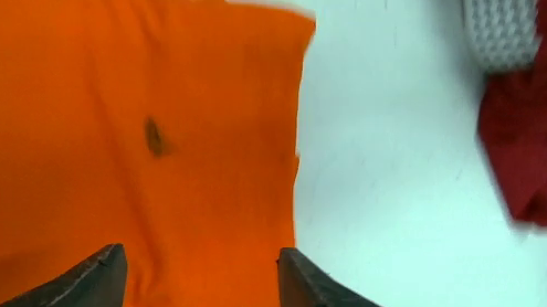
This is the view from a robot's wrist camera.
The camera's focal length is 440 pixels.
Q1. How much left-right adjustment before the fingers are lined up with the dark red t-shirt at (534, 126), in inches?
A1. Right 12.3in.

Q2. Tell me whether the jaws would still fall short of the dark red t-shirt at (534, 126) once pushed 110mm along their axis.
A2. Yes.

